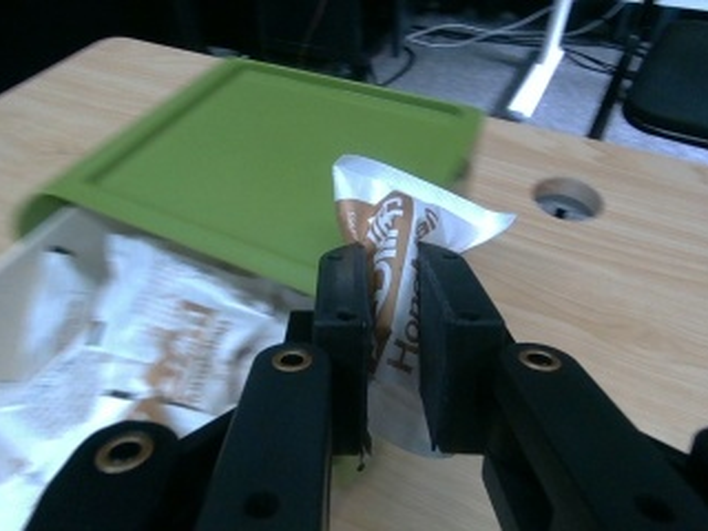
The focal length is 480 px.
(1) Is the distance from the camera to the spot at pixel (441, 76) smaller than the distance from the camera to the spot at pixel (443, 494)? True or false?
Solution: false
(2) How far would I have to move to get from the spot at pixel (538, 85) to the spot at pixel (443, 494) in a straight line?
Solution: 1627 millimeters
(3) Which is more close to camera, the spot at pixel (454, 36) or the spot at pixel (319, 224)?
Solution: the spot at pixel (319, 224)
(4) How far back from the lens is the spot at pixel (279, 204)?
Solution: 176 millimeters
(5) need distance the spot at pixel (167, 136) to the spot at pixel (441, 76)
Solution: 1658 millimeters
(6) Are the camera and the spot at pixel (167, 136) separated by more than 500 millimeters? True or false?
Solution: false
